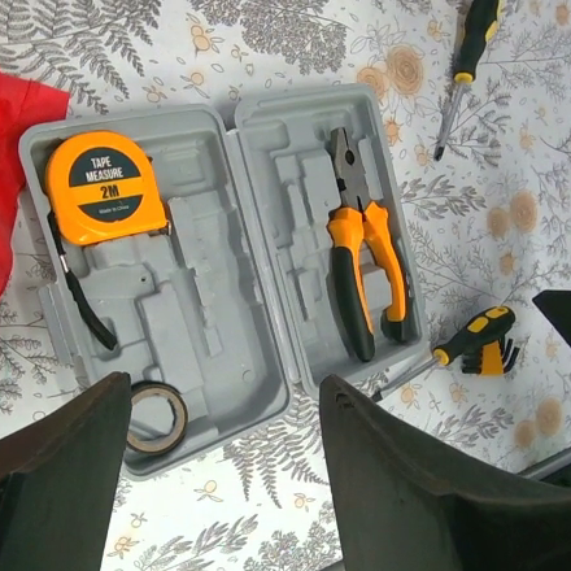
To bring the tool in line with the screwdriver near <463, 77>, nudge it right.
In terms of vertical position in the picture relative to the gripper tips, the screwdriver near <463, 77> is further up.
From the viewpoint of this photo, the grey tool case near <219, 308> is 323 mm away.
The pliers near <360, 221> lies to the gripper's right.
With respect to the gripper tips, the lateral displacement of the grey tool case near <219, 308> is 6 mm to the left.
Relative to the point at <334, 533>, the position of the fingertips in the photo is higher.
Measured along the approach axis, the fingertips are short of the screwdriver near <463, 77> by 341 mm.
